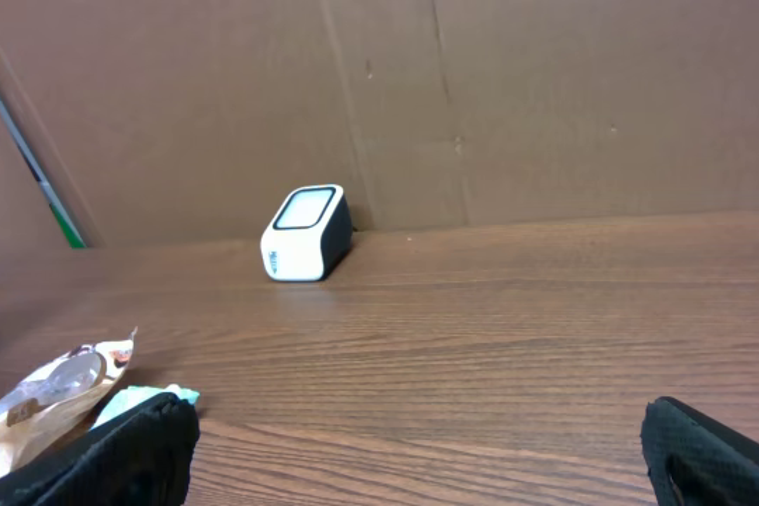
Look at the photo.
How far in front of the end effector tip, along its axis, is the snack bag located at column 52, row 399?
214 mm
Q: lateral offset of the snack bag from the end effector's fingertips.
311 mm left
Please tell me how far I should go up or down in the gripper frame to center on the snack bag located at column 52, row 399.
196 mm down
